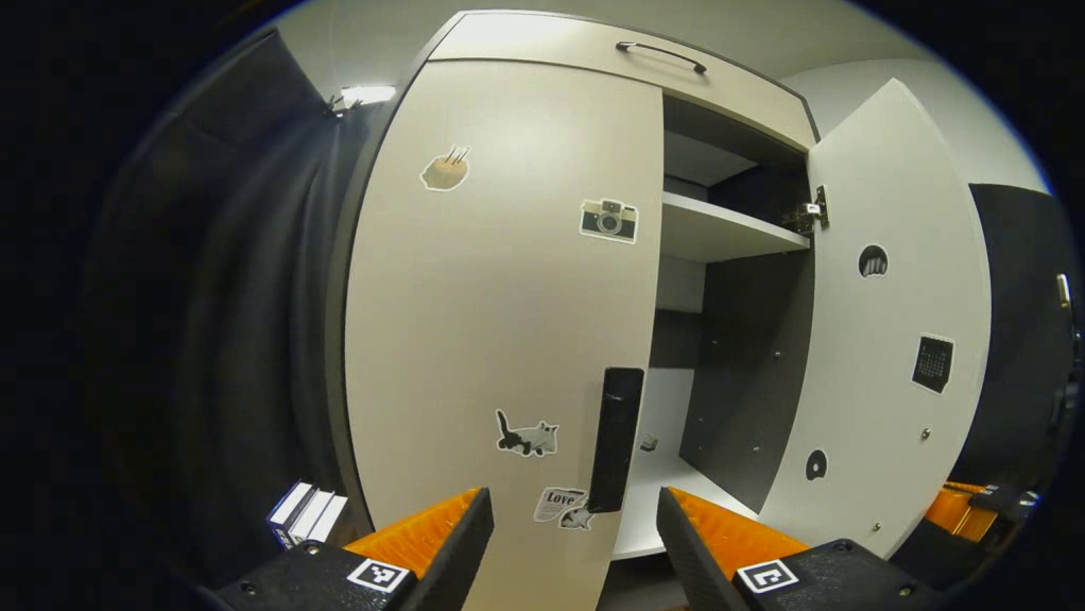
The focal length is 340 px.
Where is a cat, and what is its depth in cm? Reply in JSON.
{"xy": [532, 441], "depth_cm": 27.2}
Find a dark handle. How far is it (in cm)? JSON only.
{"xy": [622, 390], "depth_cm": 24.5}
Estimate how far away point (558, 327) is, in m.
0.264
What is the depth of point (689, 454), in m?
0.615
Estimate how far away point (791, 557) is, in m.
0.065
